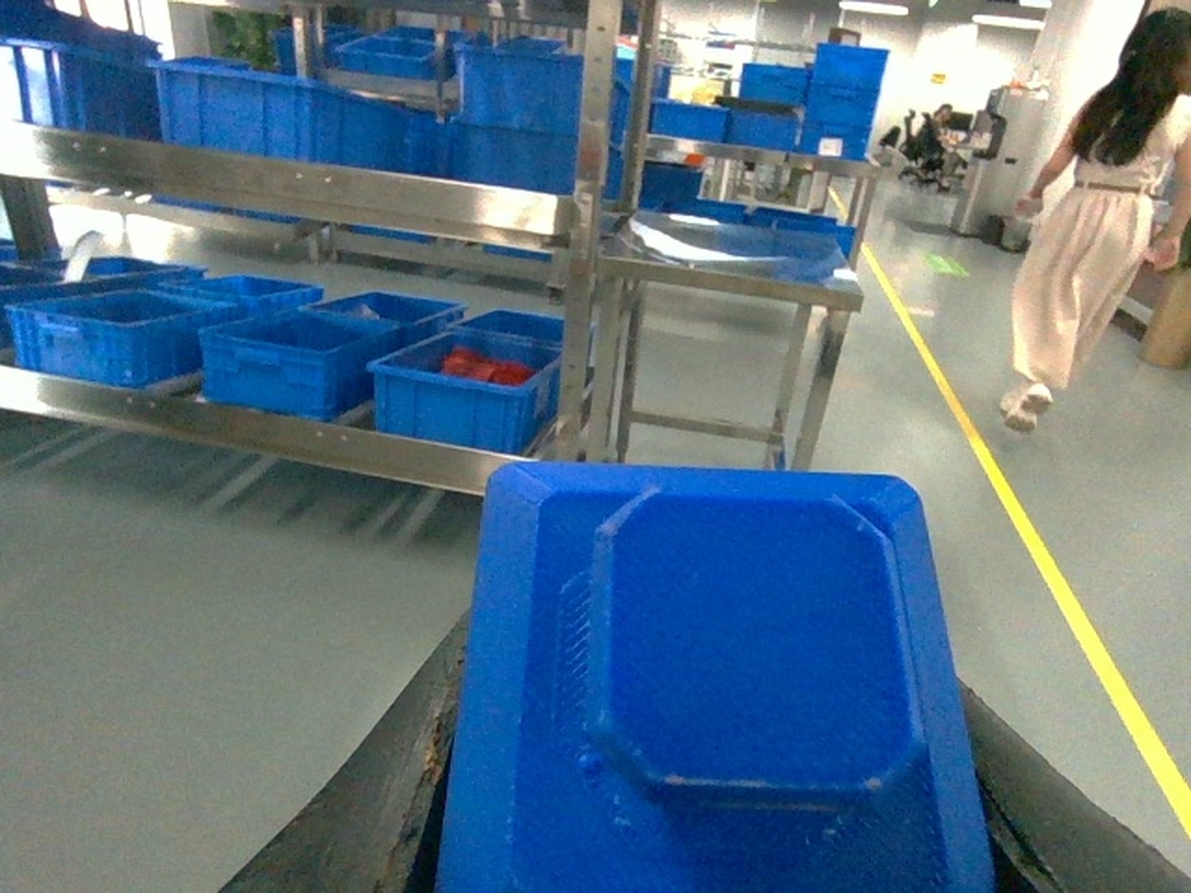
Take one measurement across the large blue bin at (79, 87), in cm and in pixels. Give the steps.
Actual span ≈ 15.3 cm
Endpoints: (74, 130), (85, 49)
Span in the image = sqrt((85 - 74)^2 + (130 - 49)^2) = 82 px
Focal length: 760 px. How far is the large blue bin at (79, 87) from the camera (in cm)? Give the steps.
Distance = focal length * actual span / span in the image = 760 * 15.3 / 82 = 141.8 cm
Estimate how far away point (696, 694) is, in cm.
6.4
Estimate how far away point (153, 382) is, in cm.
175.9
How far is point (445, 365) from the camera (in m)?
1.959
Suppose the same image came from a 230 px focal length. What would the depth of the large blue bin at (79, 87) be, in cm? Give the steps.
Distance = focal length * actual span / span in the image = 230 * 15.3 / 82 = 42.9 cm
